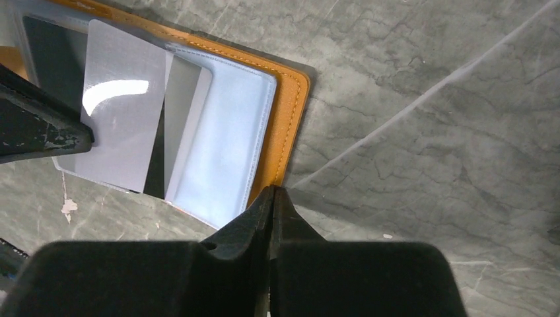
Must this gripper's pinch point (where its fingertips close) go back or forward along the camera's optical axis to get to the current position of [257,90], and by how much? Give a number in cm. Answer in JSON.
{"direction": "back", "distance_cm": 2.4}

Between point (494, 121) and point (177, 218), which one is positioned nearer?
point (494, 121)

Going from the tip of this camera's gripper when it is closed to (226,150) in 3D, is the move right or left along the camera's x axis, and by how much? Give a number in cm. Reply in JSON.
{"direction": "left", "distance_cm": 2.3}

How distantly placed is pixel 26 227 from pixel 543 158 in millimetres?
396

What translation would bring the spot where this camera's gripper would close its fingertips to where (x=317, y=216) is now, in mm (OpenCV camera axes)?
(23, 13, 4)

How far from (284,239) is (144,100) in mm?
100

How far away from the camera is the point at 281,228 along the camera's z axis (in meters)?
0.089

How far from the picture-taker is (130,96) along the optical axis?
0.442 feet

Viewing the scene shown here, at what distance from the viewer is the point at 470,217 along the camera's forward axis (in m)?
0.126

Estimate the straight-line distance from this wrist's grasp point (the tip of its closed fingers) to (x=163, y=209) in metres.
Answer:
0.090

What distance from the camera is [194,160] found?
0.493ft

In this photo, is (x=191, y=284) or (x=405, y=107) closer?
(x=191, y=284)

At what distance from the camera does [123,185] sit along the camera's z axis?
0.161m

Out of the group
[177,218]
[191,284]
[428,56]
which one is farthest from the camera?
[177,218]

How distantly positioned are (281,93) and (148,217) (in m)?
0.143

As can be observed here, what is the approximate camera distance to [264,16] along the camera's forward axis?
11.4 cm

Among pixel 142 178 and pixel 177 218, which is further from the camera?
pixel 177 218

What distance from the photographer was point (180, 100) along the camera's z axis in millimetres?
134

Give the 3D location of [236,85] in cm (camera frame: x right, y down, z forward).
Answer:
(-2.2, -3.2, 12.7)

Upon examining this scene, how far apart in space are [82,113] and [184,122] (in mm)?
52

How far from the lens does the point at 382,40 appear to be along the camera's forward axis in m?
0.105

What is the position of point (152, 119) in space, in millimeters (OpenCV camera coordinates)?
(-65, -19, 139)

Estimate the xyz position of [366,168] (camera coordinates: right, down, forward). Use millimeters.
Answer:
(37, 5, 131)

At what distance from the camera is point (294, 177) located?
14.6cm

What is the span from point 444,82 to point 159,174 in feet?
0.467

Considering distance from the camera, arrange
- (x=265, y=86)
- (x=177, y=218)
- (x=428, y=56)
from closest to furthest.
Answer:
(x=428, y=56)
(x=265, y=86)
(x=177, y=218)
